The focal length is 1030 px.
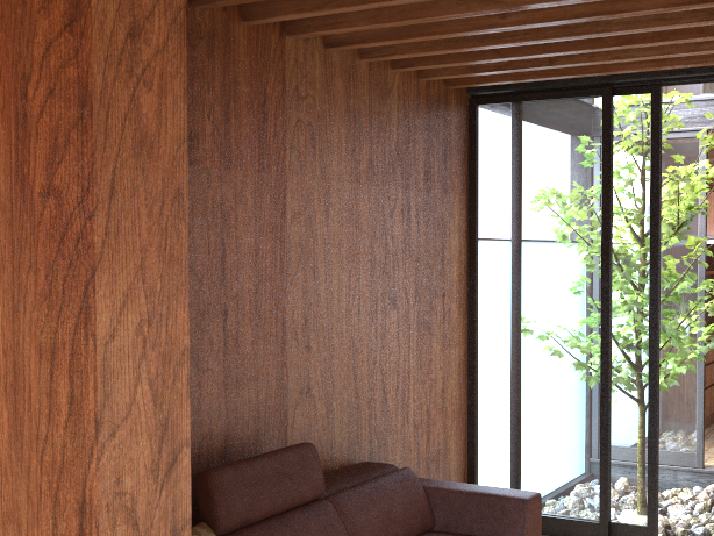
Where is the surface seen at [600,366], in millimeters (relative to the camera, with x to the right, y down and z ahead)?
(1210, 491, 5081)

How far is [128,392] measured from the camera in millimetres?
2065

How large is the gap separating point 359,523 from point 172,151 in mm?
2072

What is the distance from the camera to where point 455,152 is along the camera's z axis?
5.31 m

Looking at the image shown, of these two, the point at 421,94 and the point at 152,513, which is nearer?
the point at 152,513

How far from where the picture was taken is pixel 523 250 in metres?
5.30

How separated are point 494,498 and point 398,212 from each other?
4.58ft

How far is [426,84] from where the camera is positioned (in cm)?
502

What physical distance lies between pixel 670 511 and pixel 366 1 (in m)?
4.14

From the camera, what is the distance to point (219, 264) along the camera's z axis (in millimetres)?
3652

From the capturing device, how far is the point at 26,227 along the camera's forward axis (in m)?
1.84

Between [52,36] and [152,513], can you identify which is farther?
[152,513]

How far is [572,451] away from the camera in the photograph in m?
5.18

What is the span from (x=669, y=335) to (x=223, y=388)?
3.15 meters

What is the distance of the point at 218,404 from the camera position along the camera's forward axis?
3.65 m

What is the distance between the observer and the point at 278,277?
3.96 metres

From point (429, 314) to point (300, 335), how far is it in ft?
3.72

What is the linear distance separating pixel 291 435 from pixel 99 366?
2111 mm

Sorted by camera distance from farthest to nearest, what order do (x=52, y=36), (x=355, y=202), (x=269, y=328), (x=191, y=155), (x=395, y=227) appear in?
(x=395, y=227), (x=355, y=202), (x=269, y=328), (x=191, y=155), (x=52, y=36)

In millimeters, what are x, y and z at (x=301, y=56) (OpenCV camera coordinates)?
(-217, -833, 4095)

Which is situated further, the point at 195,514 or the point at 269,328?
the point at 269,328

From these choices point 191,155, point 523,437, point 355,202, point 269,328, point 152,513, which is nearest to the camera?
point 152,513

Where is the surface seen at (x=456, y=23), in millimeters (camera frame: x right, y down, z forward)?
(379, -928, 3941)
